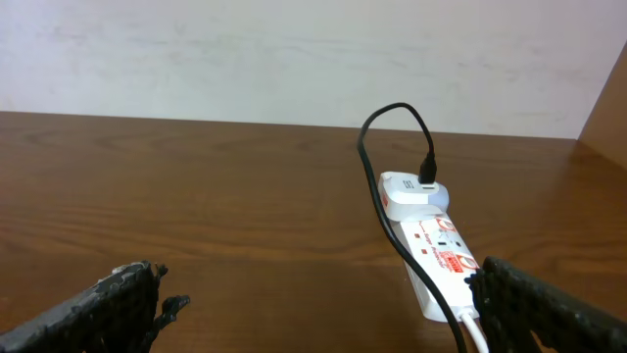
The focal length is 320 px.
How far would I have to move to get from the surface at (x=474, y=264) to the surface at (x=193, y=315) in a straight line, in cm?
Around 25.6cm.

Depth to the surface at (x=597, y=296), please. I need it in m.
Around 0.305m.

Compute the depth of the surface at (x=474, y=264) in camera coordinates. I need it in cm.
Around 29.7cm.

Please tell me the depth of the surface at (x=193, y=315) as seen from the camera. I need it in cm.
Around 26.1cm.

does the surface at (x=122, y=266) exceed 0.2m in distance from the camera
Yes.

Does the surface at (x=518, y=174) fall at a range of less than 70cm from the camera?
Yes.

